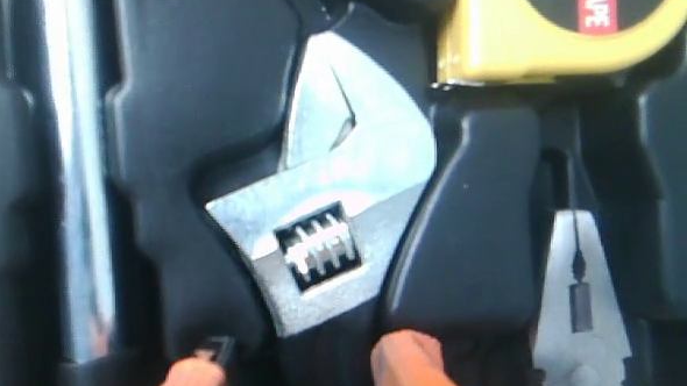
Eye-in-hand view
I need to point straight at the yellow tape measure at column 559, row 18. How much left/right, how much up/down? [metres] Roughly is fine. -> 0.05 meters to the right; 0.07 meters up
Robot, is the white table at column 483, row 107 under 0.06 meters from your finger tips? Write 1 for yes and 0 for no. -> I can't see the white table here.
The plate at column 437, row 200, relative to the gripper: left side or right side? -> I can't find the plate in this picture.
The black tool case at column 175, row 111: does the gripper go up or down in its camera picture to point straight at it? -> Up
